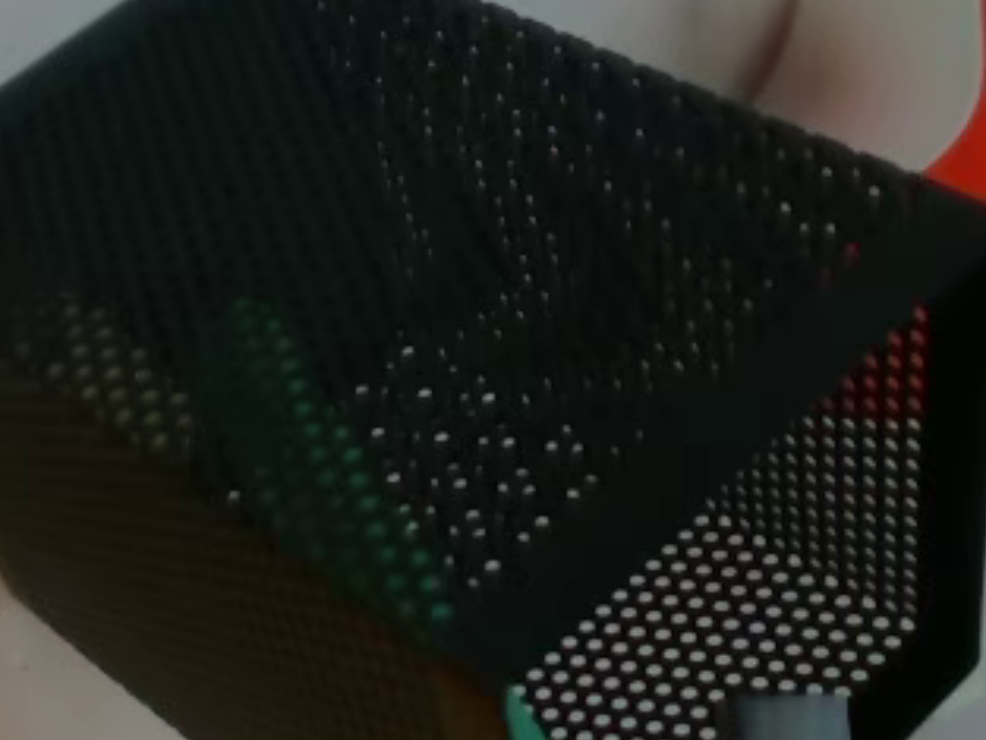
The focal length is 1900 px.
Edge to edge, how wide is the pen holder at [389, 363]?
Just about 0.130 m.
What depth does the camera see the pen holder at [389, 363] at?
Its depth is about 0.183 m.
